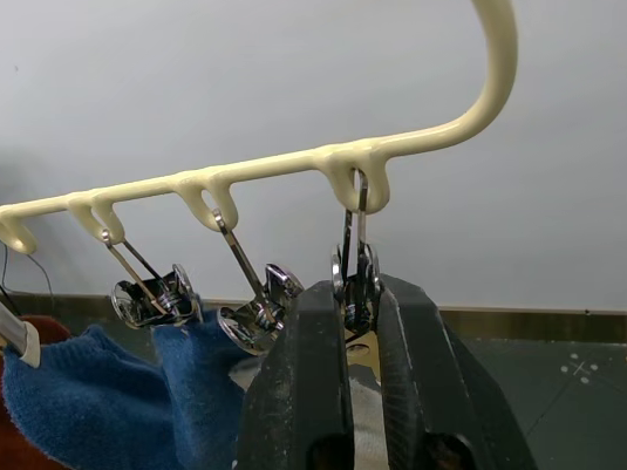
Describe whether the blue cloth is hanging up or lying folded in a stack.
The blue cloth is hanging from metal clips.
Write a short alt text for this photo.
A dark gripper reaches toward a shiny clip on a cream-coloured rail, with cloths hanging beside it.
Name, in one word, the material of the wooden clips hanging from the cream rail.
Metal
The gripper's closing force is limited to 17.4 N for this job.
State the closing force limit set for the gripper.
17.4 N
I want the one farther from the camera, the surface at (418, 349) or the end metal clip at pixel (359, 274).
end metal clip at pixel (359, 274)
